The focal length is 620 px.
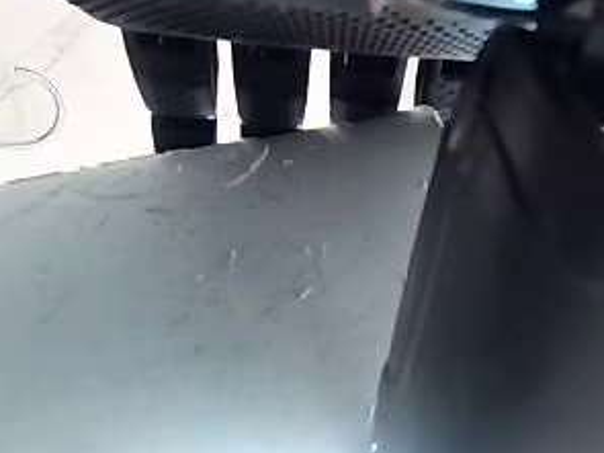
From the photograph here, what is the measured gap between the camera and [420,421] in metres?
0.07

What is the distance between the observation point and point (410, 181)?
102 mm

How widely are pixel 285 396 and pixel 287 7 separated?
53 millimetres

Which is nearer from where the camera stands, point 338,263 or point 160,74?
point 338,263

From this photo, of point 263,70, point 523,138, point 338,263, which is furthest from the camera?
point 263,70

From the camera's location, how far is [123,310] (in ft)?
0.33

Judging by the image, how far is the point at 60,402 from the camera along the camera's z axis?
3.97 inches

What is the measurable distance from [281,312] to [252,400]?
0.01m

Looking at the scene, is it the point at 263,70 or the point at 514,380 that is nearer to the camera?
the point at 514,380

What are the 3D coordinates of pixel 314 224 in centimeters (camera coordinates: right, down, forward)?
(0.2, 0.0, 10.0)

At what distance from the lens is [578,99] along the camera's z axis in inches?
1.92

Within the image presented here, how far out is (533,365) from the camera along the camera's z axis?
57 millimetres

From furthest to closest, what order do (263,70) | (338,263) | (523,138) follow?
(263,70) → (338,263) → (523,138)

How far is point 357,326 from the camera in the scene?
0.09m

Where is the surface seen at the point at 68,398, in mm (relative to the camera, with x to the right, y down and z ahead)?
(-35, 26, 100)

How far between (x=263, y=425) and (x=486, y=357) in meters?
0.04

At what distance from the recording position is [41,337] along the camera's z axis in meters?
0.10

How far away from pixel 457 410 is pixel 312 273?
1.41 inches

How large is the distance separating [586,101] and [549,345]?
22mm

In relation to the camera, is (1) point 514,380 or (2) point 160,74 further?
(2) point 160,74

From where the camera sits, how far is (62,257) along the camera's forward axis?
0.11 metres

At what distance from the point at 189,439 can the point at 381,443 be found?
0.03m

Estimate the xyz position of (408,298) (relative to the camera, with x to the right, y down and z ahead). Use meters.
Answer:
(0.012, 0.008, 0.071)
